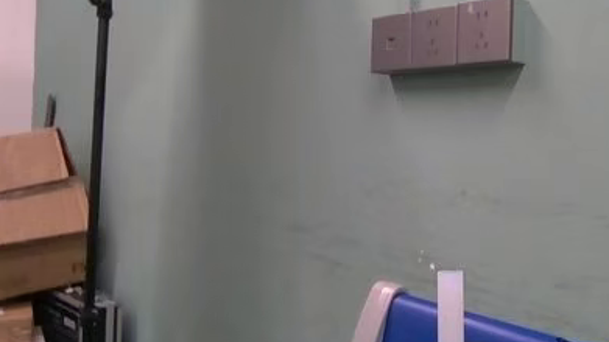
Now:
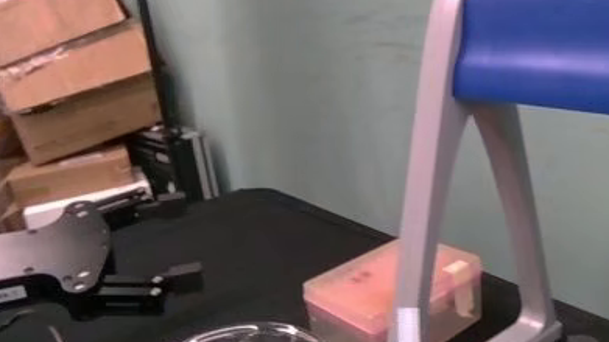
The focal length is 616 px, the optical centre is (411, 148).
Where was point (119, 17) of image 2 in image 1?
[62, 175]
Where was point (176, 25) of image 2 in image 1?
[118, 191]
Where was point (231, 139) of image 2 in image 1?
[147, 314]
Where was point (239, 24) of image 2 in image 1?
[182, 205]
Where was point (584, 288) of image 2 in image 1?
out of view
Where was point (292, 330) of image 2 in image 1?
out of view
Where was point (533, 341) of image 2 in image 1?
out of view
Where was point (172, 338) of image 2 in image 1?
out of view
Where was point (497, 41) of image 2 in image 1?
out of view
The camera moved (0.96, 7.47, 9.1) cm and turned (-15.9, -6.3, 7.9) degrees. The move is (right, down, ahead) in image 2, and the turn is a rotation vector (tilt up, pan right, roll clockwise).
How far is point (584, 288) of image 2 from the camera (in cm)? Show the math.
In image 1: out of view, so can't triangulate
Depth ≈ 83.7 cm
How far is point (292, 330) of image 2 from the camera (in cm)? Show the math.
In image 1: out of view, so can't triangulate
Depth ≈ 29.3 cm
